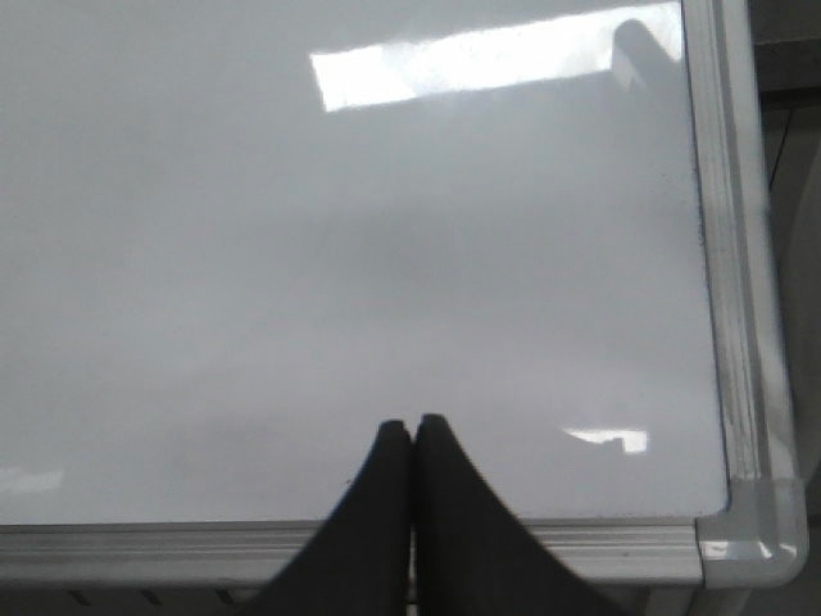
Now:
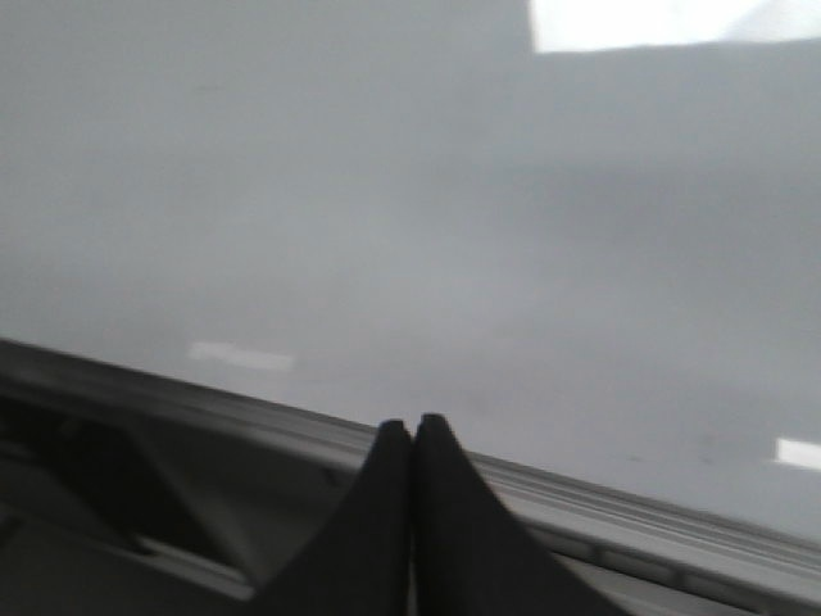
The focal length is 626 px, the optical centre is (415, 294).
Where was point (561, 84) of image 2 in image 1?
[219, 110]
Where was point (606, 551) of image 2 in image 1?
hidden
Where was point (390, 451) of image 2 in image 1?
on the gripper
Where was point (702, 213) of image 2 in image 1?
[375, 220]
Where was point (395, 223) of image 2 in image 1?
[65, 280]
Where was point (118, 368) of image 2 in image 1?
out of view
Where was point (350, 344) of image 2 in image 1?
[32, 429]
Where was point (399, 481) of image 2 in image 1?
on the gripper
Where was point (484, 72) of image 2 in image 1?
[138, 106]
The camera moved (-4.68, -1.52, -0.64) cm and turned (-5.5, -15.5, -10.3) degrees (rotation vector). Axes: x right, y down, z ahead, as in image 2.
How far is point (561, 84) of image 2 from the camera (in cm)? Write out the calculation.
Match in image 1: (219, 110)
Lens distortion: small
With the camera's turn undone = (219, 110) rotated by (5.5, 15.5, 10.3) degrees = (431, 34)
Shift in x = 431 - 561 = -130 px
Pixels from centre = 431 - 415 = 16 px
Depth = (focal length × move right - pixels from centre × move ahead) / shift = (626 × (-4.68) - 16 × (-0.64)) / (-130) = (-2929.68 - (-10.24)) / (-130) = -2919.44 / (-130) = 22.5 cm
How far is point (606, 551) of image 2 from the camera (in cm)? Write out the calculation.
Match in image 1: hidden, so can't triangulate
Depth by eye ≈ 21.8 cm
